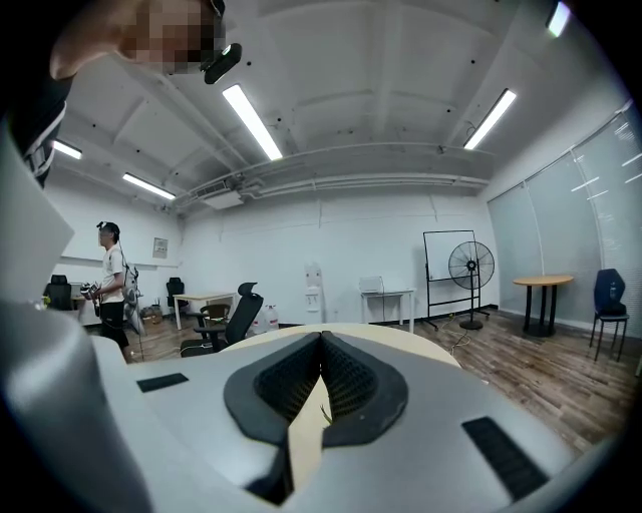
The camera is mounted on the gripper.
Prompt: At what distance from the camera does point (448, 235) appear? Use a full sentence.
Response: The distance from the camera to point (448, 235) is 2.315 meters.

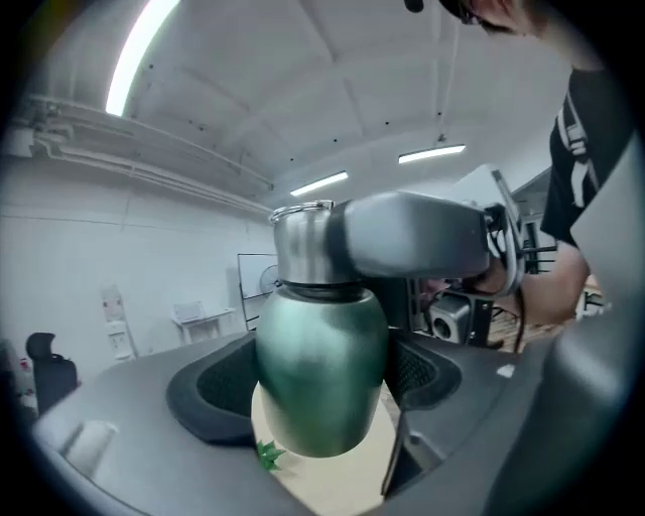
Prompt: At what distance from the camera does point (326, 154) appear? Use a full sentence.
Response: The distance from the camera to point (326, 154) is 2.794 meters.

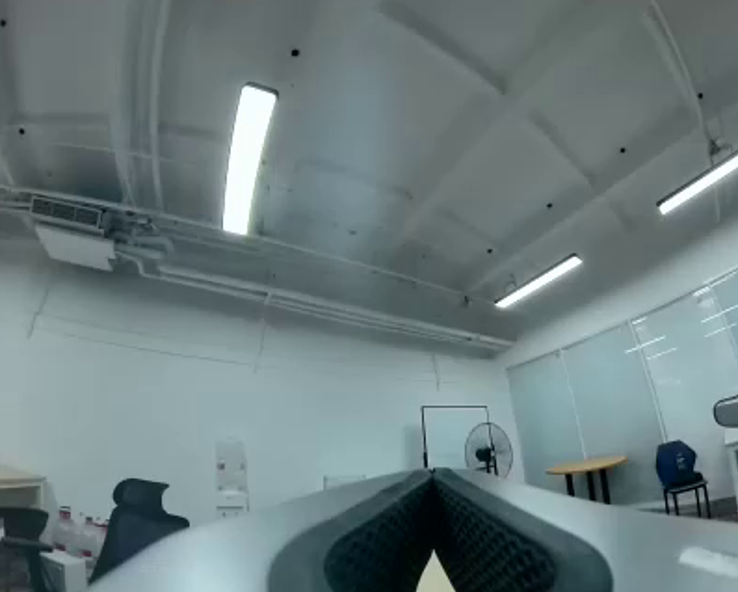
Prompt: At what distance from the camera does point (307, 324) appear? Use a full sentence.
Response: The distance from the camera to point (307, 324) is 3.427 meters.

